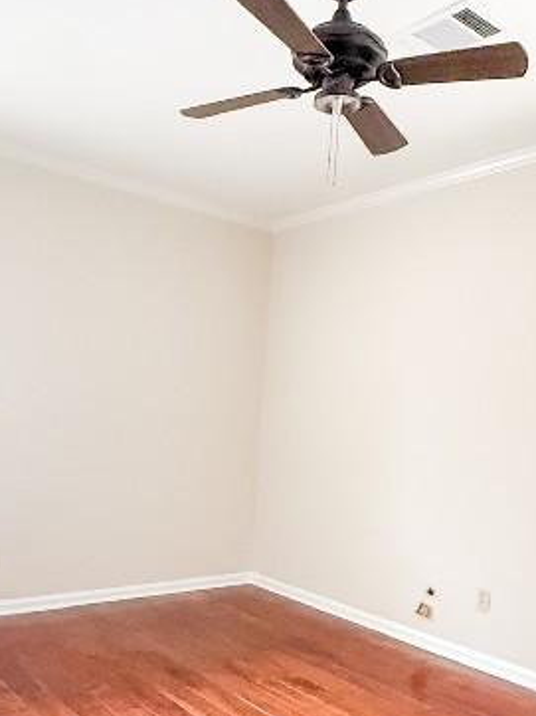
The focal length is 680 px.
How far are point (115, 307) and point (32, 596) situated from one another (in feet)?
6.03

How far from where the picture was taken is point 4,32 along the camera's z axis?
2.86 metres

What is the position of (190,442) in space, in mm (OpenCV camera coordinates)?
(-533, 606, 4673)

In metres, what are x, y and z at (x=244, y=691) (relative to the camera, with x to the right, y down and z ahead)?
(-0.11, 1.53, 2.90)

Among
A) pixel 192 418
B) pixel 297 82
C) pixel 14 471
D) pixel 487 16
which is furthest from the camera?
pixel 192 418

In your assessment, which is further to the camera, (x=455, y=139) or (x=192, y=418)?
(x=192, y=418)

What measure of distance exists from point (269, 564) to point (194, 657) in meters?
1.56

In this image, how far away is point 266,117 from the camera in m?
3.40

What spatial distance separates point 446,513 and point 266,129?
218 centimetres

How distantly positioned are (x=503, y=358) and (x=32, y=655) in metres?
2.83

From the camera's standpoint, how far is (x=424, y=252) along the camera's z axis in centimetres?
412

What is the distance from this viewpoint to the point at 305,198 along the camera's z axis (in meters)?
4.62

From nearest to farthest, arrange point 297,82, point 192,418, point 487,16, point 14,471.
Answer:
point 487,16 → point 297,82 → point 14,471 → point 192,418

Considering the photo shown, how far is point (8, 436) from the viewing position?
391 centimetres

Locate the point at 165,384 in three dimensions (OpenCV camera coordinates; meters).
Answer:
(-0.68, 0.21, 4.57)

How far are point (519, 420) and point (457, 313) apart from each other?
0.72 meters

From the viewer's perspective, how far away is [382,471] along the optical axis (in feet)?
13.6

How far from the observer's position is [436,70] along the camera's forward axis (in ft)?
6.83

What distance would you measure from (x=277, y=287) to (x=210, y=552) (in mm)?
1968

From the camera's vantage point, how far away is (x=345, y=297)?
15.0 ft

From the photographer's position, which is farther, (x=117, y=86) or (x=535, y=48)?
(x=117, y=86)

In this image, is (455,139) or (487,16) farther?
(455,139)

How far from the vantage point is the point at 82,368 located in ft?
13.8
